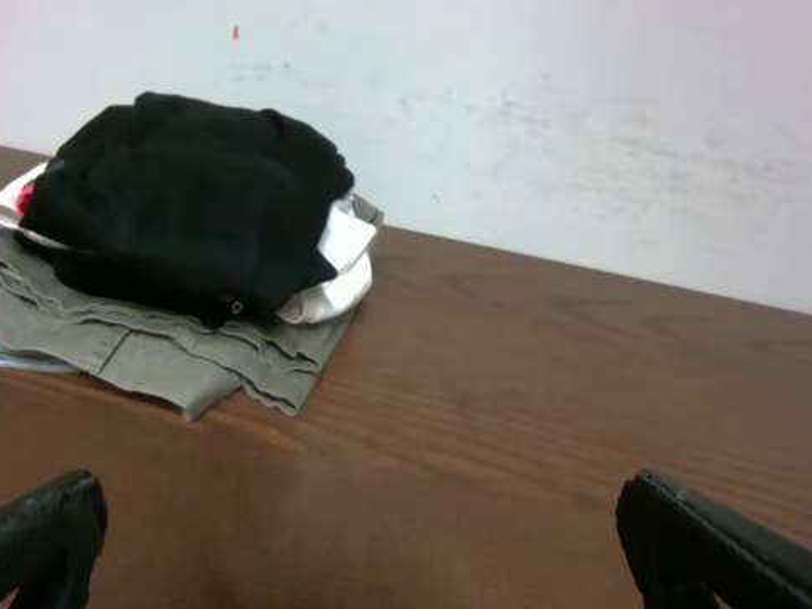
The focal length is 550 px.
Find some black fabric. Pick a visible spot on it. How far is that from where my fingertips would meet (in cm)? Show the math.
Where the fingertips would meet: at (361, 499), depth ≈ 9.5 cm
Black fabric: at (190, 186), depth ≈ 30.5 cm
Forward = object depth - fingertip depth = 30.5 - 9.5 = 21.0 cm
Right of the fingertips ≈ -9.7 cm
Down from the fingertips ≈ -9.9 cm
Total distance = √(forward² + right² + down²) = √(21.0² + (-9.7)² + (-9.9)²) = 25.2 cm
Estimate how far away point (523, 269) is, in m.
0.58
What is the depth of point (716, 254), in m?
0.59
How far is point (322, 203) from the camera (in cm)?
38.1
